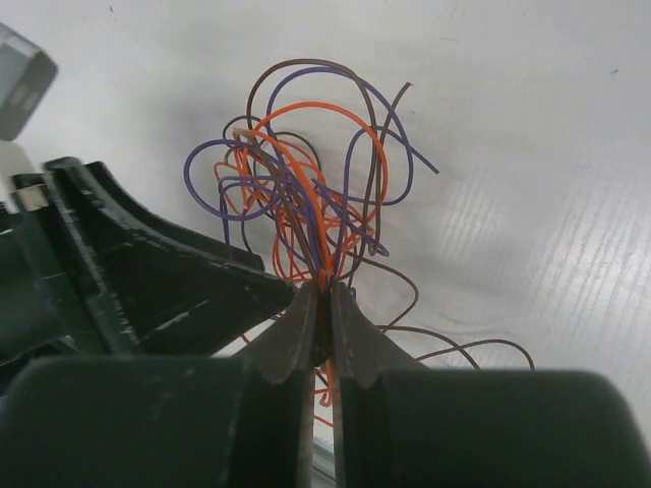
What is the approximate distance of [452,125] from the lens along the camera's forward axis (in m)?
0.233

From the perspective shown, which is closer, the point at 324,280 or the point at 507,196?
the point at 324,280

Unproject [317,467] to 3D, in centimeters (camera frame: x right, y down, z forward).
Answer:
(-0.9, 15.7, 27.6)

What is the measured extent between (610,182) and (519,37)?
9.2 centimetres

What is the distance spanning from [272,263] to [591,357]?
0.656 ft

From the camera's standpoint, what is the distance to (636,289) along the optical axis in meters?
0.197

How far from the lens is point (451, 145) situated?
233 millimetres

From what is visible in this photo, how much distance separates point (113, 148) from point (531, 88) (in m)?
0.332

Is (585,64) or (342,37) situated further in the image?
(342,37)

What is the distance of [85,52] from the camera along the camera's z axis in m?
0.364

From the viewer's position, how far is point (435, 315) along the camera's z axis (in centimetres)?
23.9

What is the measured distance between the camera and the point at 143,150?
336mm

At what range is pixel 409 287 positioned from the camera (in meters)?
0.245

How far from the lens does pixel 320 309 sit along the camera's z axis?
128 mm

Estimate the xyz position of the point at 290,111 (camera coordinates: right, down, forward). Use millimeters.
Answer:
(-28, -93, 277)

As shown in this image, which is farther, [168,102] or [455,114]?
[168,102]

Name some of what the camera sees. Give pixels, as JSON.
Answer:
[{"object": "cables", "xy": [305, 193]}]

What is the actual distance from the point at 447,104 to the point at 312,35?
106mm
